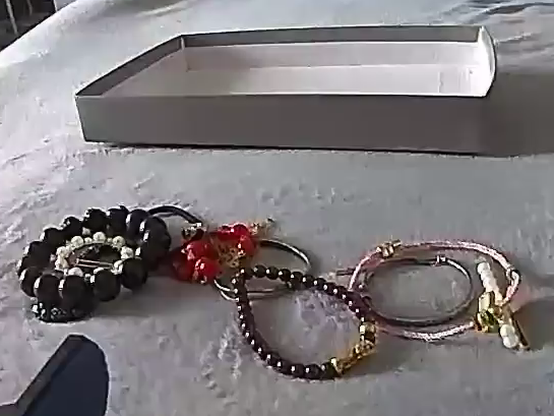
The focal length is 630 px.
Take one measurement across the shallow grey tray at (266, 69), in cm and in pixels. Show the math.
True size ≈ 31.9 cm
Edge pixels: (80, 90), (489, 90)
Size in pixels = 489 − 80 = 409 px
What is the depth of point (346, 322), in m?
0.251
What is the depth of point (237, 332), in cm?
24.9
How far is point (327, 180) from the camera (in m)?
0.367
